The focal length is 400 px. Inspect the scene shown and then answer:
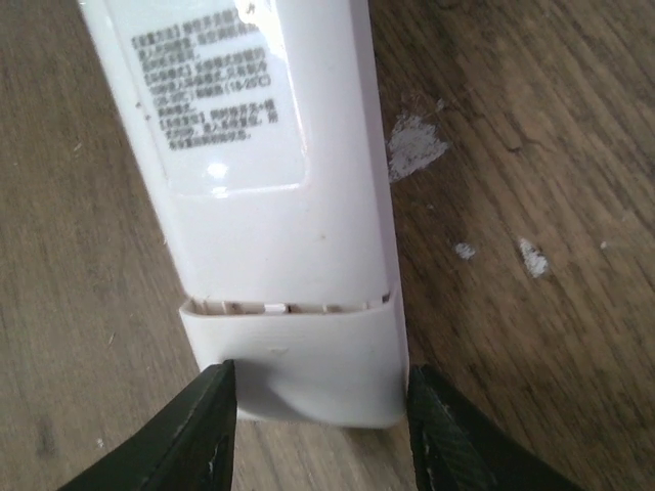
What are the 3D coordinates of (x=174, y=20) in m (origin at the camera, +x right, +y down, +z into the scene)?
(-0.026, -0.038, 0.067)

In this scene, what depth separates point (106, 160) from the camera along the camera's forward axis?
0.492 ft

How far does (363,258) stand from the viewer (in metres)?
0.08

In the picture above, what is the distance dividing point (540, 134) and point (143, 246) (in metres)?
0.13

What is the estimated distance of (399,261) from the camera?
0.364 feet

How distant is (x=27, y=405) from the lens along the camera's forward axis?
15.6cm

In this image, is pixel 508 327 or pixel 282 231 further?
pixel 508 327

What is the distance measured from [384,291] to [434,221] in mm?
36

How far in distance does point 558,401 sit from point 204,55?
108mm

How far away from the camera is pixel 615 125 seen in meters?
0.10

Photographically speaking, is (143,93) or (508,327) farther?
(508,327)

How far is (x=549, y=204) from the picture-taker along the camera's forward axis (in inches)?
3.92

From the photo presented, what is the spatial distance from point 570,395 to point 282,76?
9.7cm

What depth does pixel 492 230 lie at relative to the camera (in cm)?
10.3

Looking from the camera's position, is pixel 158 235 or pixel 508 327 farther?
pixel 158 235

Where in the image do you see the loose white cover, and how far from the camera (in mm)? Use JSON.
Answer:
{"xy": [302, 362], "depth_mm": 90}

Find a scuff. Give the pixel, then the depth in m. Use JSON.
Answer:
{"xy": [415, 143], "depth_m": 0.112}

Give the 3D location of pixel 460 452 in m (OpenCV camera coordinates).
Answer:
(0.021, 0.032, 0.062)

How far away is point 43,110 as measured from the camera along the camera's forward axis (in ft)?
0.54
